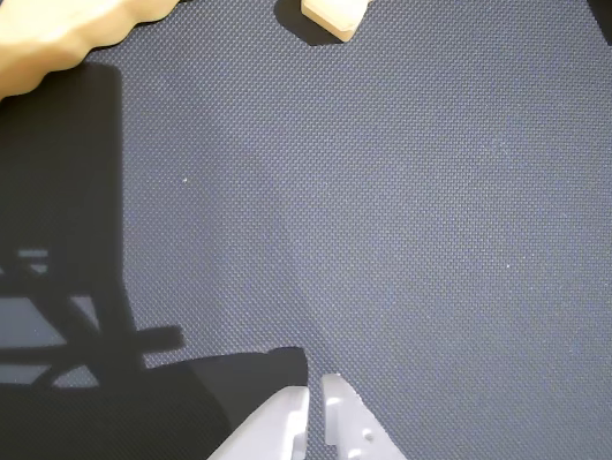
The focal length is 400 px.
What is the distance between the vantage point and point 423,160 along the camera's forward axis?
0.420 feet

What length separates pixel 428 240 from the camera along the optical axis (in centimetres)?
12.8

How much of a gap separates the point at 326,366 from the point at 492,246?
63mm

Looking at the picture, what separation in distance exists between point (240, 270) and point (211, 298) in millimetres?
12

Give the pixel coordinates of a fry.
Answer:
[82, 19]

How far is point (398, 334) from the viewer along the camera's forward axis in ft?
0.410

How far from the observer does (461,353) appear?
0.420 ft

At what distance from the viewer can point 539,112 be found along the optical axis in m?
0.134

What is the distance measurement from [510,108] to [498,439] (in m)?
0.102

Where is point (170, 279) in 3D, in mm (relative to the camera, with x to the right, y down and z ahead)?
(-40, 14, 113)

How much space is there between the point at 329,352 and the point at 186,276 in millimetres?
49

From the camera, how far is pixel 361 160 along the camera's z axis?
12.5cm

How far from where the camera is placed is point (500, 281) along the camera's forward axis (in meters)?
0.131

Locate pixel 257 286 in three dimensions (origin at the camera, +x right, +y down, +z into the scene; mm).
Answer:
(-14, 17, 117)

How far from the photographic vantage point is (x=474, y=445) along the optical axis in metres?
0.128
